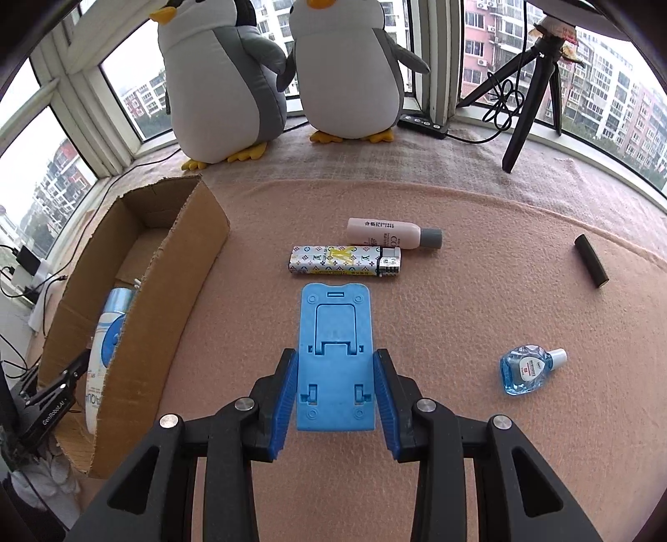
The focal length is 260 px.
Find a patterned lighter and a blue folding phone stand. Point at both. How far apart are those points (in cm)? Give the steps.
Patterned lighter: at (320, 260), depth ~ 18.5 cm
Blue folding phone stand: at (334, 388), depth ~ 11.2 cm
Difference in the image plane ~ 6.7 cm
Depth difference = 18.5 - 11.2 = 7.3 cm
Straight-line distance = sqrt(difference in the image plane**2 + depth difference**2) = sqrt(6.7**2 + 7.3**2) = 9.9 cm
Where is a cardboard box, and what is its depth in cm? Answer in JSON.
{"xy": [161, 254], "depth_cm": 14.4}
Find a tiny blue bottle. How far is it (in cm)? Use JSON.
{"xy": [526, 367], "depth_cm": 11.9}
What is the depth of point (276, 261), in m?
0.204
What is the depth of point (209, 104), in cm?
22.9
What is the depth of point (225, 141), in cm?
27.6
